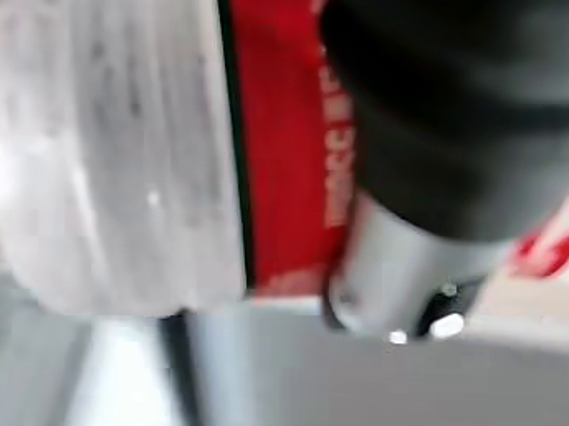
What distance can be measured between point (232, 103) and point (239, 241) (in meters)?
0.025

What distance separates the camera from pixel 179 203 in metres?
0.086

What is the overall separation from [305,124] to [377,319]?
0.039m

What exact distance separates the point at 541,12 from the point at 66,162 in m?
0.065

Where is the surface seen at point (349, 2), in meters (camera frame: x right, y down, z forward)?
(0.008, -0.025, 0.062)

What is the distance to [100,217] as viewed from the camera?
84 millimetres

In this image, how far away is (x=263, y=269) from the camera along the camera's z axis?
97 mm

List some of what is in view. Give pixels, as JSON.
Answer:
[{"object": "dark cover", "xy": [487, 2]}]

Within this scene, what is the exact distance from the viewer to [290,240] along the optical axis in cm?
9.4

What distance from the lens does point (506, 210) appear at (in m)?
0.069

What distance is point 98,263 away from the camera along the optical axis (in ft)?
0.290

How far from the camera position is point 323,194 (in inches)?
3.57

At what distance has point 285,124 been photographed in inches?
3.33

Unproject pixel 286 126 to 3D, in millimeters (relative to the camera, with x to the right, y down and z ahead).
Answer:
(0, -14, 85)
